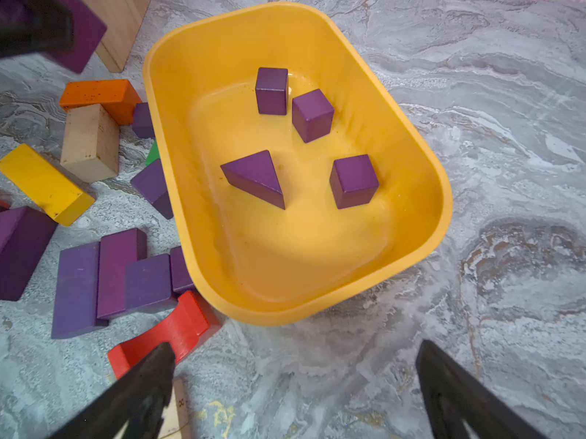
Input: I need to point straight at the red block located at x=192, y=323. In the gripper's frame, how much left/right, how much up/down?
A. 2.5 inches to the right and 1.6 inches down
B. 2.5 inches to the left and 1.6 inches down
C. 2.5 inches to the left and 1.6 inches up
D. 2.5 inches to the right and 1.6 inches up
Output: B.
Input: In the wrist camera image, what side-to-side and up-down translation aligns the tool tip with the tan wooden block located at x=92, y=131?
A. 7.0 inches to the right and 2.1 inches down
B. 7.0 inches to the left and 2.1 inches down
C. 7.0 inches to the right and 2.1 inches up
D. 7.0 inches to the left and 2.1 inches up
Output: D.
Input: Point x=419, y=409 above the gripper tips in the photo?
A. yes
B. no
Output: B.
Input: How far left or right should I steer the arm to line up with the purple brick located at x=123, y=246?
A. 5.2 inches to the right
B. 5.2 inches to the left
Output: B.
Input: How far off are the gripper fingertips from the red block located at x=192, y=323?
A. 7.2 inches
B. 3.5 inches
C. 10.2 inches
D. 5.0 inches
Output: B.
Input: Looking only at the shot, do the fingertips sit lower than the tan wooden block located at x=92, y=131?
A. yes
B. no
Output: A.
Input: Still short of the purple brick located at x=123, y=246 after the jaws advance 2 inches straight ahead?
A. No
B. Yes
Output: B.
